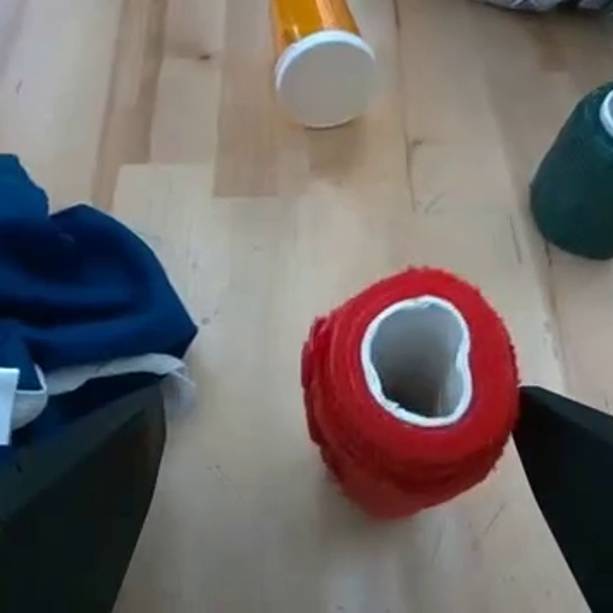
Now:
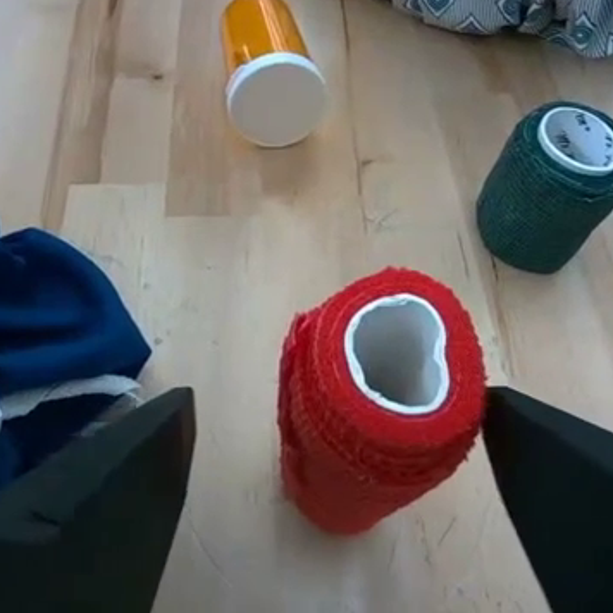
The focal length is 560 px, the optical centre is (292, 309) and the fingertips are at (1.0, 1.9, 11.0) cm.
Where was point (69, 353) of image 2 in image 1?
[116, 331]
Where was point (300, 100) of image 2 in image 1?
[350, 80]
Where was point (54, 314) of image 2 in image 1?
[102, 292]
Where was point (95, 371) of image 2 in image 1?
[141, 349]
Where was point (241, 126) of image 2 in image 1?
[290, 106]
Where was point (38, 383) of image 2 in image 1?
[85, 359]
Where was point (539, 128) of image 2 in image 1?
[602, 107]
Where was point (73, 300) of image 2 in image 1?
[121, 279]
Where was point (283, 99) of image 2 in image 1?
[333, 78]
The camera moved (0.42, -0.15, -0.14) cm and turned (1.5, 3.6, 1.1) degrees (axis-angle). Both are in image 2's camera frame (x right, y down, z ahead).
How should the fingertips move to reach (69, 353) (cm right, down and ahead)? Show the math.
Match in image 1: (116, 331)
Lens distortion: small
Without the rotation = (116, 331) rotated by (-1.5, -3.6, -1.1) degrees = (77, 350)
Shift in x = 77 - 69 = 8 px, too small to triangulate
Depth ~ 15.6 cm
Right of the camera = (x - centre x) * depth / focal length = (69 - 292) * 15.6 / 560 = -6.2 cm
Down from the camera = (y - centre y) * depth / focal length = (353 - 309) * 15.6 / 560 = 1.2 cm
From the fingertips = (right, down, depth) - fingertips = (-6.2, 1.2, 15.6) - (1.0, 1.9, 11.0) = (-7.2, -0.7, 4.6) cm
Between the fingers? no
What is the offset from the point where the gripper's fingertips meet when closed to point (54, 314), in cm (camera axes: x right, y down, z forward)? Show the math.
Match in image 1: (102, 292)
Lens distortion: small
Without the rotation = (102, 292) rotated by (-1.5, -3.6, -1.1) degrees = (62, 311)
Shift in x = 62 - 54 = 8 px, too small to triangulate
Depth ~ 16.0 cm
Right of the camera = (x - centre x) * depth / focal length = (54 - 292) * 16.0 / 560 = -6.8 cm
Down from the camera = (y - centre y) * depth / focal length = (314 - 309) * 16.0 / 560 = 0.1 cm
From the fingertips = (right, down, depth) - fingertips = (-6.8, 0.1, 16.0) - (1.0, 1.9, 11.0) = (-7.8, -1.8, 5.0) cm
Between the fingers? no
